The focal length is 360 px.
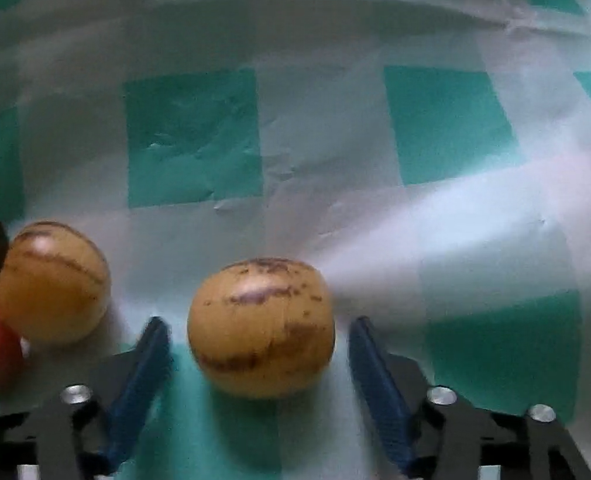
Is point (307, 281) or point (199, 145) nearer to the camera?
point (307, 281)

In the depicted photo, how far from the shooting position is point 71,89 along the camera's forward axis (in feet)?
0.41

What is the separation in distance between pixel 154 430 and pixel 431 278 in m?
0.11

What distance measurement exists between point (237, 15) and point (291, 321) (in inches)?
4.97

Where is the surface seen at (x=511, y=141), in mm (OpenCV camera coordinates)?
(94, -41, 131)

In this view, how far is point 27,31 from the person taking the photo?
11.4 cm

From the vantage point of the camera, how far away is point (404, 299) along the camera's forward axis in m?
0.12

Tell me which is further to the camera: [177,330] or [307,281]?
[177,330]

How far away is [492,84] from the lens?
0.472 ft

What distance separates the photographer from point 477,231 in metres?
0.12

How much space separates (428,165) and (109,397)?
0.453 ft

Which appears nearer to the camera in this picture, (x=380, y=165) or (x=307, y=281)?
(x=307, y=281)

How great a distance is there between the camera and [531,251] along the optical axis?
0.353ft

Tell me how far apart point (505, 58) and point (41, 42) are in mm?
229

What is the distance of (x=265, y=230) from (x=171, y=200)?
40 millimetres

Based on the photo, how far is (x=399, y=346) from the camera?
0.395ft

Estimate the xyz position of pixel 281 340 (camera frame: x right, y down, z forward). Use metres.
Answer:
(-0.003, 0.025, 0.088)

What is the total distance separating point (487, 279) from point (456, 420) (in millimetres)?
58

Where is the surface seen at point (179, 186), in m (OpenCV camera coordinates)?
(-0.046, -0.022, 0.139)

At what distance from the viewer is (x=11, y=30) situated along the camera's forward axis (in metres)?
0.11

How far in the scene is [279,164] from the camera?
14.2cm
